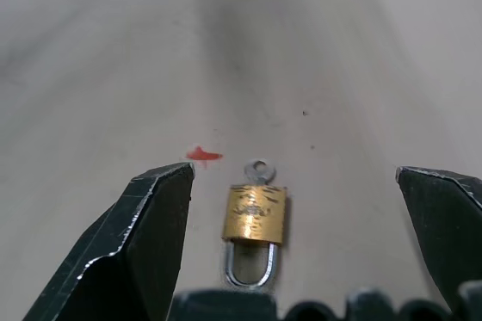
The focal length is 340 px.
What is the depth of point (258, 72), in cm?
16.0
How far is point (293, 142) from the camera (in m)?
0.139
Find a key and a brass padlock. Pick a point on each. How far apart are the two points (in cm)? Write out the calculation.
Key: pixel (259, 170), depth ≈ 13.2 cm
Brass padlock: pixel (254, 216), depth ≈ 11.3 cm
Gap across the image ≈ 1.4 cm
Depth gap = 13.2 − 11.3 = 1.9 cm
Straight-line distance = √(gap across the image² + depth gap²) = √(1.4² + 1.9²) = 2.4 cm
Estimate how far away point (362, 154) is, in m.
0.133
